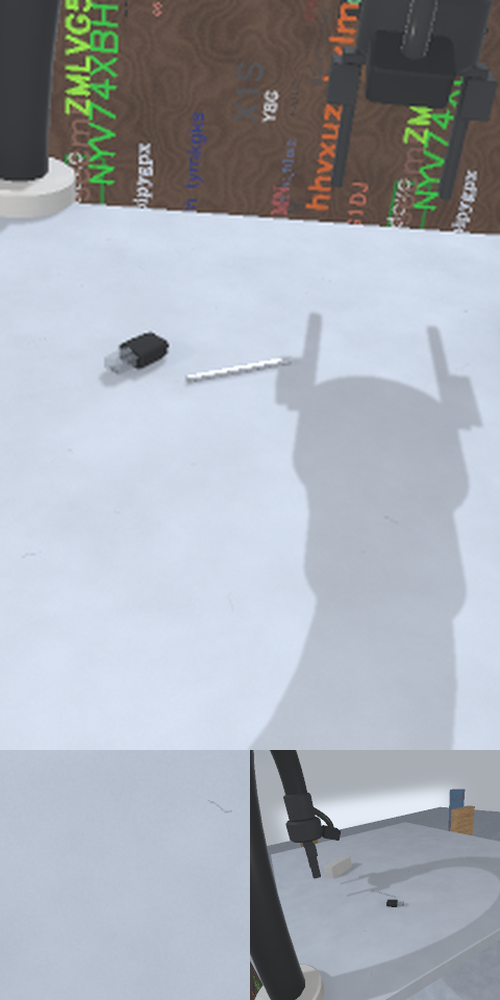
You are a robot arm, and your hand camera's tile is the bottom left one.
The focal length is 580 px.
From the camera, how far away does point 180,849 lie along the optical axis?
158mm

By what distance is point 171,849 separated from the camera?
6.23 inches

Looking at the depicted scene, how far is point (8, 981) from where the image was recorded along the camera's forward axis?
17.6 cm

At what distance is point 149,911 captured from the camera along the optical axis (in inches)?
6.53

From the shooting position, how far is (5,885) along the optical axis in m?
0.163

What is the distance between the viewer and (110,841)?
0.516ft

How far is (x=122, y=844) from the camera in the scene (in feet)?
0.517
